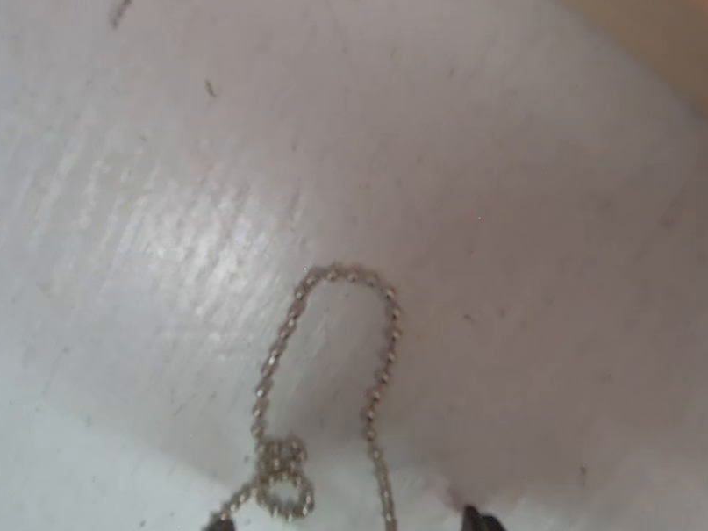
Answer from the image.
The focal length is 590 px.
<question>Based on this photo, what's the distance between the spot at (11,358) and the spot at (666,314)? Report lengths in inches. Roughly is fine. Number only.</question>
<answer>4</answer>
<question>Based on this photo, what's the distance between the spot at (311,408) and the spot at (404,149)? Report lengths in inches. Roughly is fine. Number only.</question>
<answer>2</answer>
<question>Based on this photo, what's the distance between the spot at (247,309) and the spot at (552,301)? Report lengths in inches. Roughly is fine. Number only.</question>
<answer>2</answer>
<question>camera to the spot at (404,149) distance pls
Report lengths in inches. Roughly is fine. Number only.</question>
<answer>3</answer>
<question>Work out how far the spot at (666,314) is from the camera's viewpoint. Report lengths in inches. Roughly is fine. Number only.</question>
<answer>4</answer>
